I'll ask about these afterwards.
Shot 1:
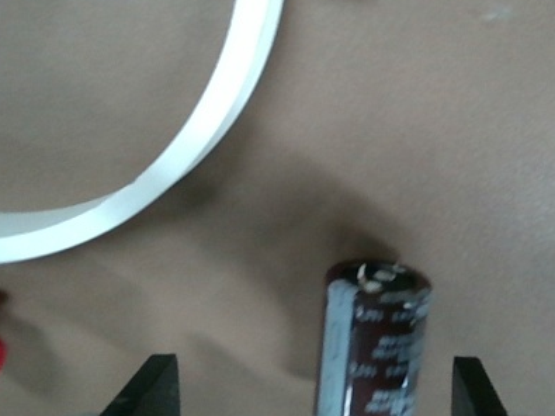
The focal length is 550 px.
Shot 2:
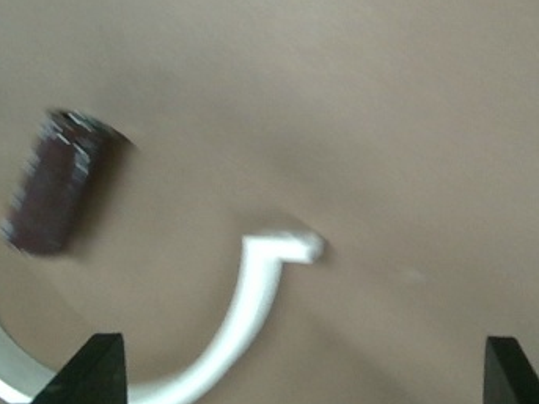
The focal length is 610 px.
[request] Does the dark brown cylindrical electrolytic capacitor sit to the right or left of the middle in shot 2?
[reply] left
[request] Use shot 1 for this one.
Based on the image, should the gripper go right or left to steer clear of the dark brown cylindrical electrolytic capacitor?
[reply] left
